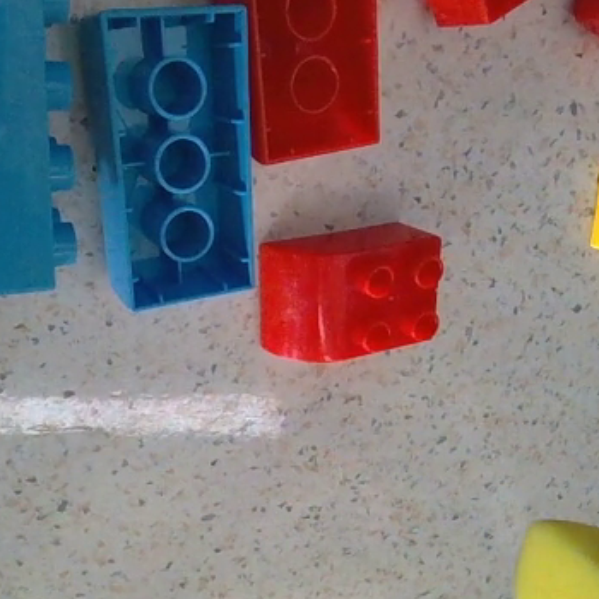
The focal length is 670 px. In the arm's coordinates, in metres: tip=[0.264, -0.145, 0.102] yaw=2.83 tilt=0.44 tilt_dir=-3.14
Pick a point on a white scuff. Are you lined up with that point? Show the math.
White scuff: at (45, 415)
Where the gripper would land: (72, 331)
Gap right in the picture ≈ -0.008 m
Gap up in the picture ≈ -0.023 m
Picture right, in the arm's axes = (cos(yaw), sin(yaw)) = (cos(2.83), sin(2.83)) = (-0.952, 0.307)
Picture up, in the arm's axes = (-sin(yaw), cos(yaw)) = (-0.307, -0.952)
Move = gap right * picture right + gap up * picture up = -0.008 * (-0.952, 0.307) + (-0.023) * (-0.307, -0.952) = (0.015, 0.019) m
New position = tip + move = (0.264, -0.145) + (0.015, 0.019) = (0.279, -0.126) m
Length of the move = sqrt(0.015^2 + 0.019^2) = 0.024 m
Lined up (within 0.02 m)? 0.024 >= 0.02, so no
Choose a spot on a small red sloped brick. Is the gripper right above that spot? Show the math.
Small red sloped brick: at (355, 291)
Where the gripper would land: (72, 331)
Gap right in the picture ≈ 0.071 m
Gap up in the picture ≈ 0.008 m
Picture right, in the arm's axes = (cos(yaw), sin(yaw)) = (cos(2.83), sin(2.83)) = (-0.952, 0.307)
Picture up, in the arm's axes = (-sin(yaw), cos(yaw)) = (-0.307, -0.952)
Move = gap right * picture right + gap up * picture up = 0.071 * (-0.952, 0.307) + 0.008 * (-0.307, -0.952) = (-0.070, 0.014) m
New position = tip + move = (0.264, -0.145) + (-0.070, 0.014) = (0.194, -0.131) m
Length of the move = sqrt((-0.070)^2 + 0.014^2) = 0.071 m
Lined up (within 0.02 m)? 0.071 >= 0.02, so no
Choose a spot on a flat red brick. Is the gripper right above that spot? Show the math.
Flat red brick: at (298, 45)
Where the gripper would land: (72, 331)
Gap right in the picture ≈ 0.050 m
Gap up in the picture ≈ 0.069 m
Picture right, in the arm's axes = (cos(yaw), sin(yaw)) = (cos(2.83), sin(2.83)) = (-0.952, 0.307)
Picture up, in the arm's axes = (-sin(yaw), cos(yaw)) = (-0.307, -0.952)
Move = gap right * picture right + gap up * picture up = 0.050 * (-0.952, 0.307) + 0.069 * (-0.307, -0.952) = (-0.069, -0.050) m
New position = tip + move = (0.264, -0.145) + (-0.069, -0.050) = (0.195, -0.195) m
Length of the move = sqrt((-0.069)^2 + (-0.050)^2) = 0.085 m
Lined up (within 0.02 m)? 0.085 >= 0.02, so no
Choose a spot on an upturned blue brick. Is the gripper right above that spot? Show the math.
Upturned blue brick: at (170, 154)
Where the gripper would land: (72, 331)
Gap right in the picture ≈ 0.021 m
Gap up in the picture ≈ 0.047 m
Picture right, in the arm's axes = (cos(yaw), sin(yaw)) = (cos(2.83), sin(2.83)) = (-0.952, 0.307)
Picture up, in the arm's axes = (-sin(yaw), cos(yaw)) = (-0.307, -0.952)
Move = gap right * picture right + gap up * picture up = 0.021 * (-0.952, 0.307) + 0.047 * (-0.307, -0.952) = (-0.034, -0.038) m
New position = tip + move = (0.264, -0.145) + (-0.034, -0.038) = (0.230, -0.183) m
Length of the move = sqrt((-0.034)^2 + (-0.038)^2) = 0.051 m
Lined up (within 0.02 m)? 0.051 >= 0.02, so no
